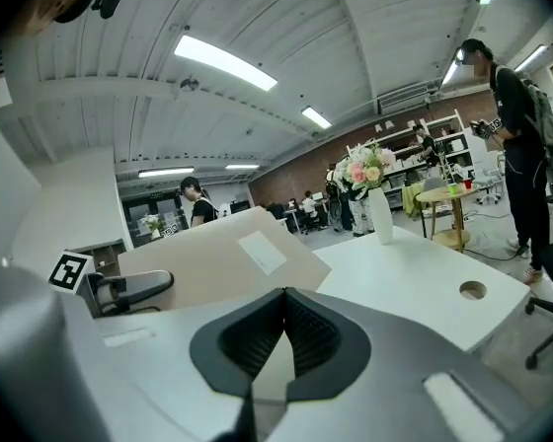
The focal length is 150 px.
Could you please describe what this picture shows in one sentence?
A wide-angle view past a gripper's dark jaws shows a white table with a large tan cardboard item and a white vase of flowers, in a spacious room where several people are standing or sitting.
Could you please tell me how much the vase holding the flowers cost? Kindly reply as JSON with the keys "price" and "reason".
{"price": null, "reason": "The photo doesn't show what the vase cost, so I can't tell."}
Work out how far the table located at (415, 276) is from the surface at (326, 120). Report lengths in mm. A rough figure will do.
3492 mm
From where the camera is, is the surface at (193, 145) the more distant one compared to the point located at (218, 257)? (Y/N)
Y
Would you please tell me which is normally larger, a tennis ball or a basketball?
A basketball.
